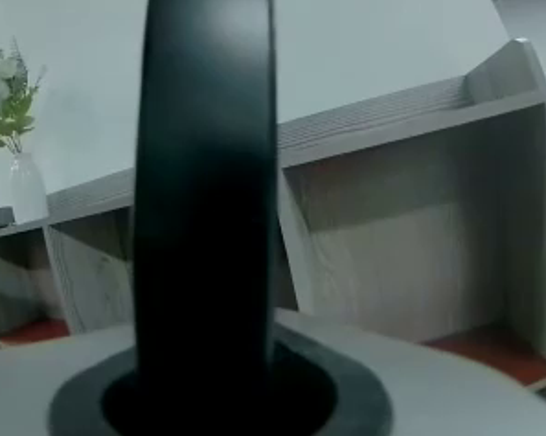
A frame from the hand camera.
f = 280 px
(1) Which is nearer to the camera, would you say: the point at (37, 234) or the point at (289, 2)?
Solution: The point at (289, 2).
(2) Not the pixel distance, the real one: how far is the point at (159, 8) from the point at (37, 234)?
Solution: About 64.8 centimetres.
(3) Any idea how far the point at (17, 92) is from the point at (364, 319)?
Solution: About 65.0 centimetres.
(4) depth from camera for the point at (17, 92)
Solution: About 31.7 centimetres.
